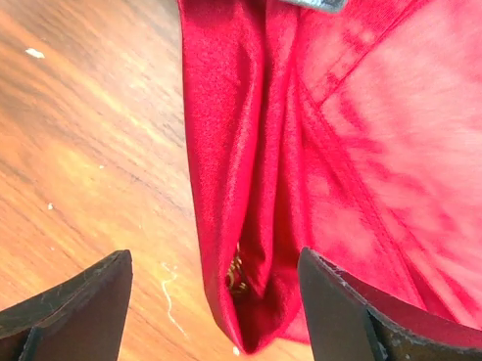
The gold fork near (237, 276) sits 7 cm from the gripper's fingertips.
